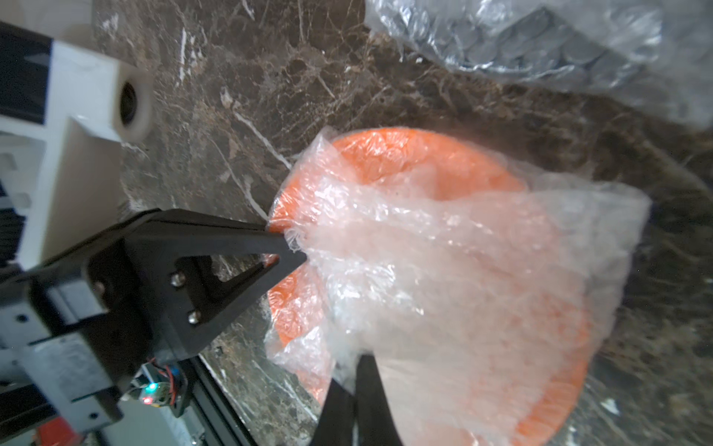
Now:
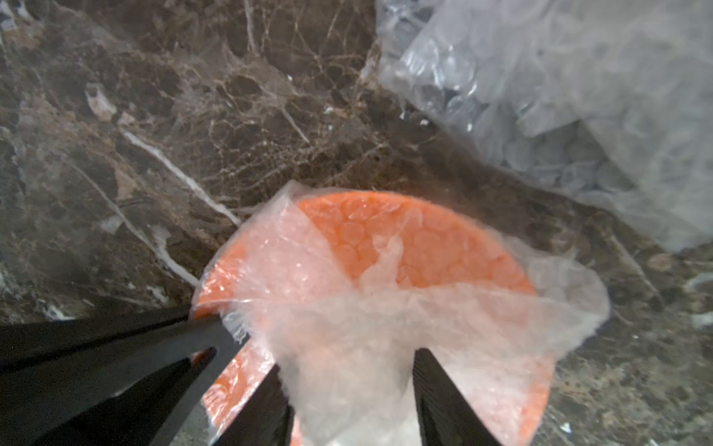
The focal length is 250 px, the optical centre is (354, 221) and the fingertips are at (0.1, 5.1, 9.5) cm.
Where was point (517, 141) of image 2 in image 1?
[484, 43]
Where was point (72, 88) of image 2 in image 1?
[215, 91]
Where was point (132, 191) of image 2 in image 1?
[236, 152]
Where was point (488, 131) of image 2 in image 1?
[447, 37]
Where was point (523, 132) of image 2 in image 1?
[487, 32]
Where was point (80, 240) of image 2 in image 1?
[211, 188]
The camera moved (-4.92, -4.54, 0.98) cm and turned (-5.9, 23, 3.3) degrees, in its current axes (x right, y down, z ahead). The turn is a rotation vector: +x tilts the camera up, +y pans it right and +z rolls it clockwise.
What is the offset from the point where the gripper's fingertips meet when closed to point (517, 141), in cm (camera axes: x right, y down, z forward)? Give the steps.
Match in image 1: (484, 43)
Lens distortion: small
Corrected for the turn = (484, 43) rotated by (5.9, -23, -3.3) degrees = (368, 20)
Disparity in x = 368 - 517 = -149 px
Pixels from centre = 368 - 354 = 14 px
Depth = (focal length · move right - pixels from centre · move ahead) / disparity = (250 · (-4.92) - 14 · 0.98) / (-149) = (-1230 - 13.72) / (-149) = -1243.72 / (-149) = 8.3 cm
Right of the camera ≈ 5.4 cm
Down from the camera ≈ -2.5 cm
From the fingertips = (right, down, depth) - fingertips = (5.4, -2.5, 8.3) - (0.1, 5.1, 9.5) = (5.3, -7.6, -1.2) cm
Is that point where the fingertips would close? no
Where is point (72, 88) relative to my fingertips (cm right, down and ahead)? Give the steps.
Match in image 1: (215, 91)
Lens distortion: small, but non-square pixels can throw off triangulation
Estimated depth ≈ 11.8 cm
Right of the camera ≈ -13.4 cm
Down from the camera ≈ -5.9 cm
From the fingertips = (right, down, depth) - fingertips = (-13.4, -5.9, 11.8) - (0.1, 5.1, 9.5) = (-13.5, -11.0, 2.3) cm
Is that point where the fingertips would close? no
